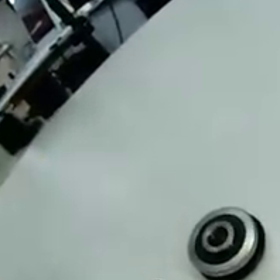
pixel 253,95 z distance from camera: 25.2 centimeters
3D dist pixel 79,174 to pixel 81,58: 264.1 centimeters
nearest pick (pixel 79,174, pixel 251,145): Pixel 251,145
